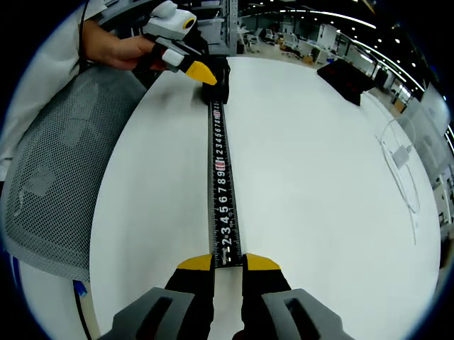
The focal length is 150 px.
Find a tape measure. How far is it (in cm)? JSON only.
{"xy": [225, 251], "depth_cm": 11.1}
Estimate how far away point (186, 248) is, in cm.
12.8
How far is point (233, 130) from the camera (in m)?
0.202
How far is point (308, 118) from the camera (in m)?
0.226
